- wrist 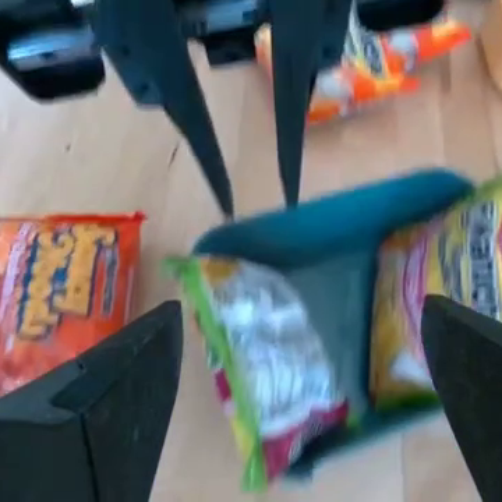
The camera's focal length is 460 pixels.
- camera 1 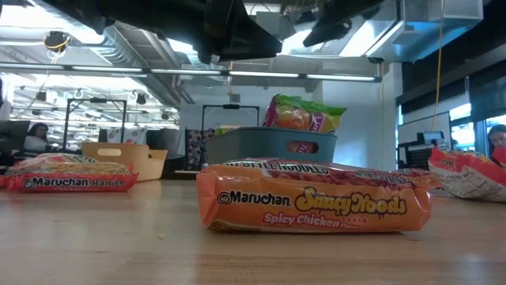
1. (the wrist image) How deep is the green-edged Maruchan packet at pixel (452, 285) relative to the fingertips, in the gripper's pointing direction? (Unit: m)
0.138 meters ahead.
